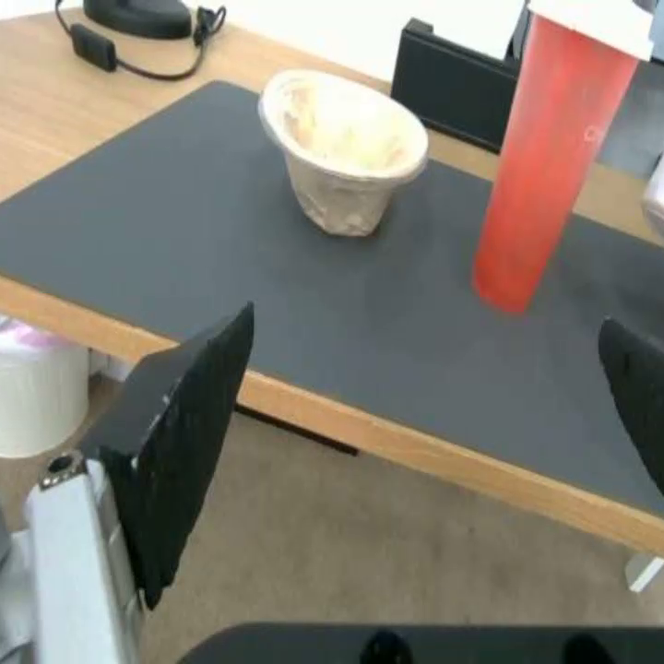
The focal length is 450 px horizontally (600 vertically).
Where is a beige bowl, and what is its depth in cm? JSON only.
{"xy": [352, 144], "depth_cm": 46.9}
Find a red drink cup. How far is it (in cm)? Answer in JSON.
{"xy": [574, 81], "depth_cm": 29.6}
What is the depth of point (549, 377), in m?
0.341
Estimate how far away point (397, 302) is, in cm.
35.6
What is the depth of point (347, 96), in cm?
47.8
